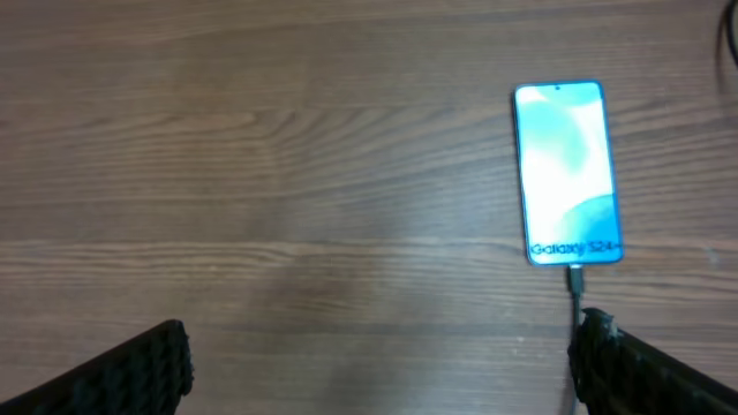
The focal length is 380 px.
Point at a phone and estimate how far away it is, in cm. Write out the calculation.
Position in the image: (565, 155)
Endpoints: (559, 82), (576, 263)
Size in pixels = √((576 - 559)² + (263 - 82)²) = 182 px
Real size ≈ 15.6 cm
Distance from the camera = focal length × real size / size in pixels = 380 × 15.6 / 182 = 32.6 cm
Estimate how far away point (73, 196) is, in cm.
35.7
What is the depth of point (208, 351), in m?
0.328
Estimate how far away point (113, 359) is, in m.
0.065
